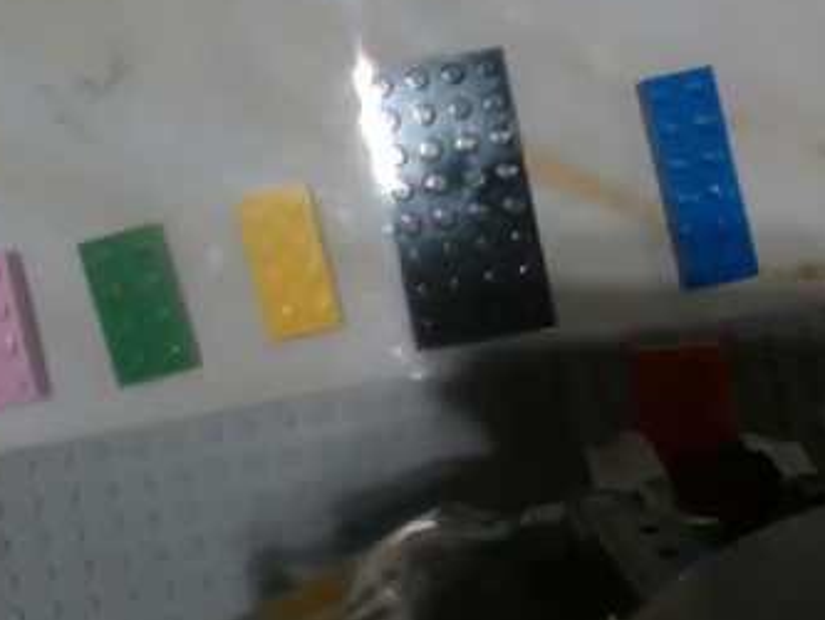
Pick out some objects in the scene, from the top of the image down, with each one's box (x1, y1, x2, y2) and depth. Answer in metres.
1. black lego brick: [374, 50, 555, 350]; 0.249 m
2. blue lego brick: [639, 67, 758, 290]; 0.247 m
3. yellow lego brick: [235, 186, 342, 342]; 0.241 m
4. green lego brick: [79, 226, 201, 387]; 0.238 m

